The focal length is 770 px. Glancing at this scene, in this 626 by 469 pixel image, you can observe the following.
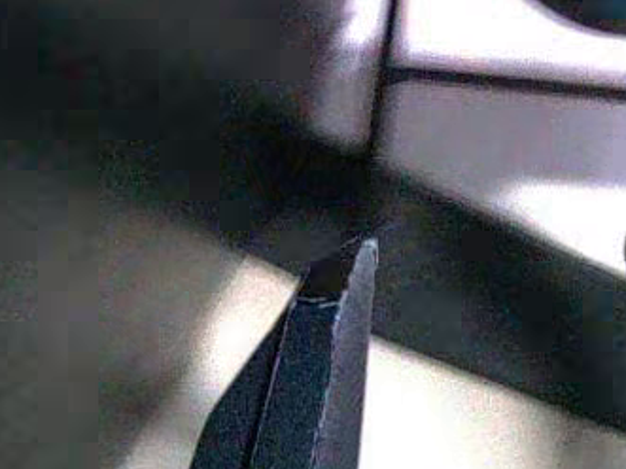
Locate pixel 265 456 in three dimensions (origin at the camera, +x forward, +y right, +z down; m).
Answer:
(0.074, -0.004, 0.021)

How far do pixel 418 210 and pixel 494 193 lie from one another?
81 millimetres

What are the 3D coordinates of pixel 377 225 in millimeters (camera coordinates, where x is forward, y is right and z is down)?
(749, 64, -9)

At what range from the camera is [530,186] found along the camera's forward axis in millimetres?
767

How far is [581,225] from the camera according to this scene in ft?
2.48

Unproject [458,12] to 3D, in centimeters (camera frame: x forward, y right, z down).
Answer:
(79.7, 15.6, -23.9)

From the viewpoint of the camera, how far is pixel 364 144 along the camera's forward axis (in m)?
0.61

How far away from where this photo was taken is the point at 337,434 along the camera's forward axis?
84 millimetres

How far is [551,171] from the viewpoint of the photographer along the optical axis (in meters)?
0.77

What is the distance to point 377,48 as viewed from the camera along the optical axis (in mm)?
577

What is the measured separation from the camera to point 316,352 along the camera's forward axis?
0.08 meters

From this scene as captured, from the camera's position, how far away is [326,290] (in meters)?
0.09

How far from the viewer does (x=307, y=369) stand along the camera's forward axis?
0.267ft
